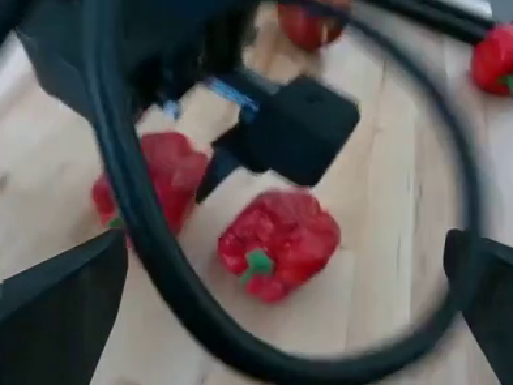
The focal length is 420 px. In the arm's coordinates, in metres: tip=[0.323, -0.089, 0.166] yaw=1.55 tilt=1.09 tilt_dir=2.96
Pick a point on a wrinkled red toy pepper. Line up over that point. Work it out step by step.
Wrinkled red toy pepper: pixel (279, 240)
Where the gripper would land: below the picture
Gap right in the picture ≈ 0.042 m
Gap up in the picture ≈ 0.081 m
Picture right, in the arm's axes = (cos(yaw), sin(yaw)) = (cos(1.55), sin(1.55)) = (0.021, 1.000)
Picture up, in the arm's axes = (-sin(yaw), cos(yaw)) = (-1.000, 0.021)
Move = gap right × picture right + gap up × picture up = 0.042 × (0.021, 1.000) + 0.081 × (-1.000, 0.021) = (-0.080, 0.044) m
Goal = tip + move = (0.323, -0.089) + (-0.080, 0.044) = (0.243, -0.045) m
Distance to move = √((-0.080)² + 0.044²) = 0.091 m
Lined up to begin with (within 0.02 m)? 0.091 ≥ 0.02, so no
